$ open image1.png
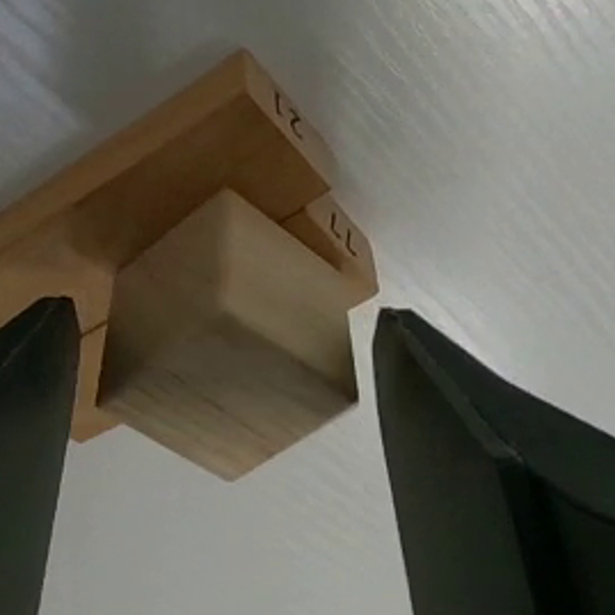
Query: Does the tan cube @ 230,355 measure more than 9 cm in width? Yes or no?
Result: no
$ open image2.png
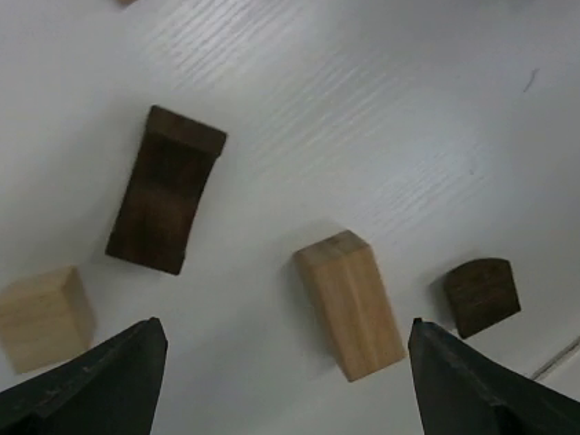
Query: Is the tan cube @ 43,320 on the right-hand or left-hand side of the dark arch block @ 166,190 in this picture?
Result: left
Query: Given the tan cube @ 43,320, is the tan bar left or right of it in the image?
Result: right
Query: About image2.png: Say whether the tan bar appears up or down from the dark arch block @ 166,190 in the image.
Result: down
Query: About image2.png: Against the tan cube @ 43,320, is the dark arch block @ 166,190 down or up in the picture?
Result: up
